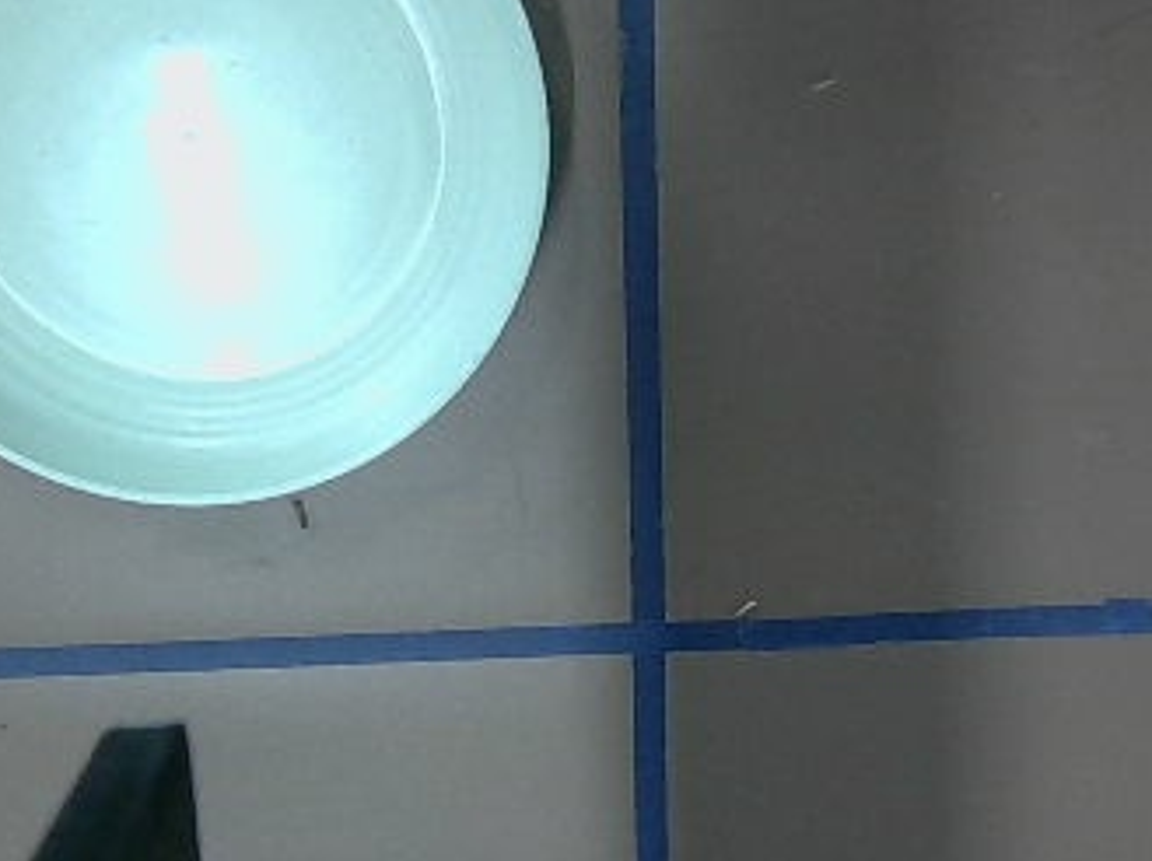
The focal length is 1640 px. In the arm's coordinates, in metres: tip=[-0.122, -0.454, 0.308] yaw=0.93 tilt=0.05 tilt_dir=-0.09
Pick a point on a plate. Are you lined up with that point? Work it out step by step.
Plate: pixel (169, 99)
Spot straight below the gripper: (604, 223)
Offset right in the picture ~ -0.116 m
Offset up in the picture ~ 0.037 m
Picture right, in the arm's axes = (cos(yaw), sin(yaw)) = (cos(0.93), sin(0.93)) = (0.598, 0.802)
Picture up, in the arm's axes = (-sin(yaw), cos(yaw)) = (-0.802, 0.598)
Move = offset right * picture right + offset up * picture up = -0.116 * (0.598, 0.802) + 0.037 * (-0.802, 0.598) = (-0.099, -0.071) m
Goal = tip + move = (-0.122, -0.454) + (-0.099, -0.071) = (-0.221, -0.525) m
Distance to move = sqrt((-0.099)**2 + (-0.071)**2) = 0.122 m
Lined up (within 0.02 m)? 0.122 >= 0.02, so no
